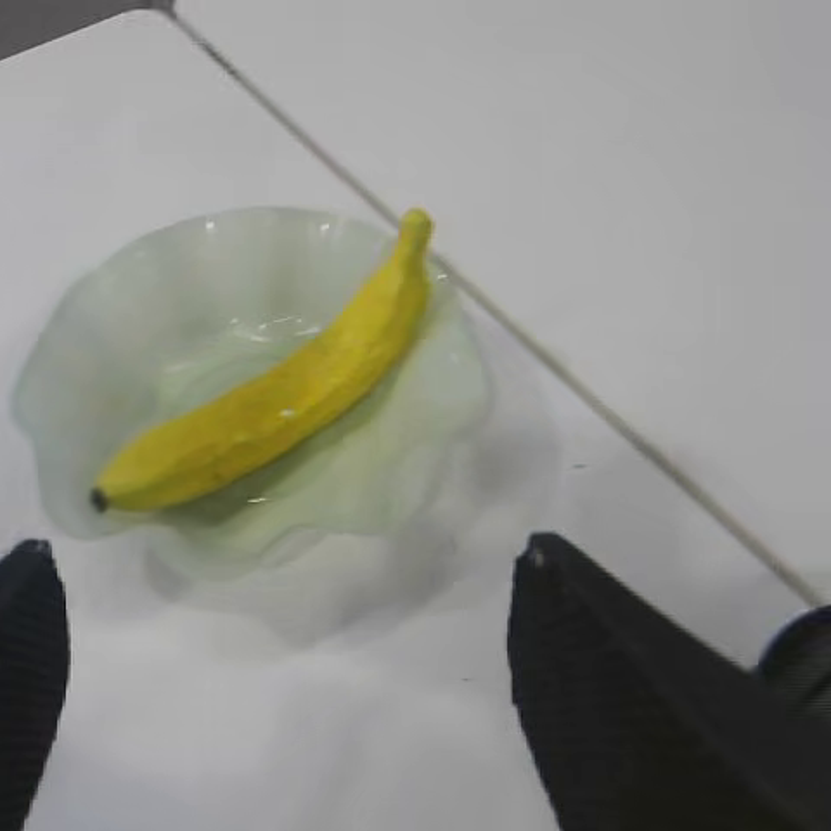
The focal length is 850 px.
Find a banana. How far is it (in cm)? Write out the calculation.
Pixel: (279, 392)
Opposite edges: (134, 512), (426, 273)
Span in pixels = √((426 − 134)² + (512 − 273)²) = 377 px
Real span ≈ 18.5 cm
Depth = focal length × real span ÷ span in pixels = 850 × 18.5 ÷ 377 = 41.7 cm
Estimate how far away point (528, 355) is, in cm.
46.6
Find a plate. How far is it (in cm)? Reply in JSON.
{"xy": [80, 348], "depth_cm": 44.6}
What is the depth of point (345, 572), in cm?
39.6
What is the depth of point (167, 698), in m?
0.367
